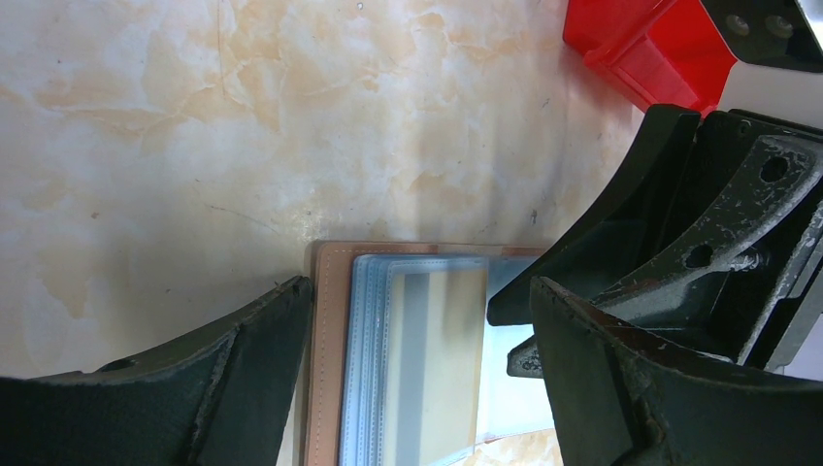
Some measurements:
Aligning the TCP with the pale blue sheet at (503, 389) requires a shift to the right.
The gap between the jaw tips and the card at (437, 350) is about 1.8 in.
